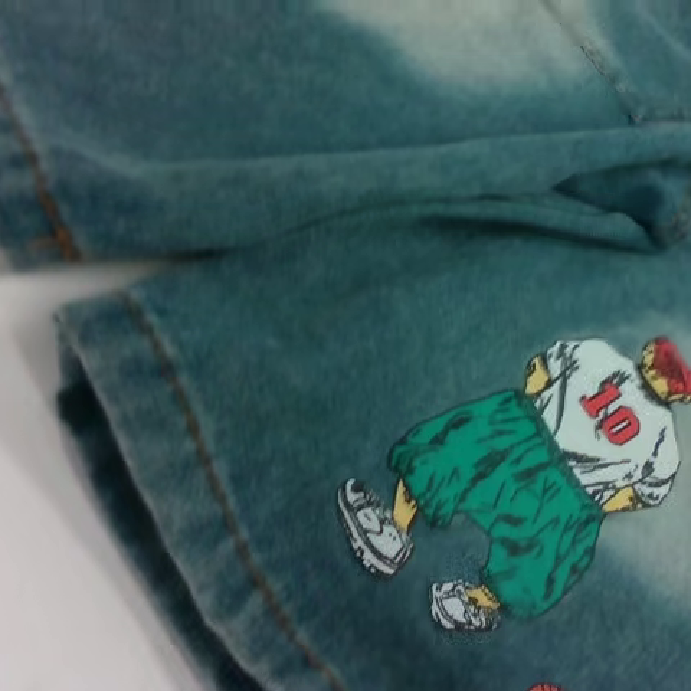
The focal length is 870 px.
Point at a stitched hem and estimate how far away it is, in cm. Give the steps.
Position in the image: (118, 346)
Edges: (156, 524), (225, 489)
Span in the image = √((225 - 156)² + (524 - 489)²) = 77 px
Physical span ≈ 1.6 cm
Depth = focal length × physical span / span in the image = 870 × 1.6 / 77 = 18.1 cm
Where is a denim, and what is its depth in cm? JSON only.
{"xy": [415, 195], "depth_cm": 25.6}
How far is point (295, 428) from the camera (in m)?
0.21
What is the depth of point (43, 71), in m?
0.23
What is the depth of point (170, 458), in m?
0.19
